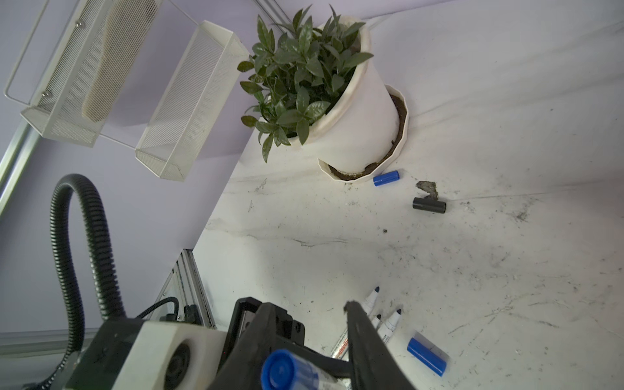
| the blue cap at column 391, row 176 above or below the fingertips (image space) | Above |
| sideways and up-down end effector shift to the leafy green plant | Left: 1 millimeter, up: 90 millimeters |
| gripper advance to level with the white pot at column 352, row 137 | 206 millimeters |
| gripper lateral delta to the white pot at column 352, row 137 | Right: 57 millimeters |
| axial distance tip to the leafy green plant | 188 millimeters |
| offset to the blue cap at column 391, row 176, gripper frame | Right: 119 millimeters, down: 35 millimeters, forward: 217 millimeters |
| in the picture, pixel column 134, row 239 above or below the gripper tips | Above |
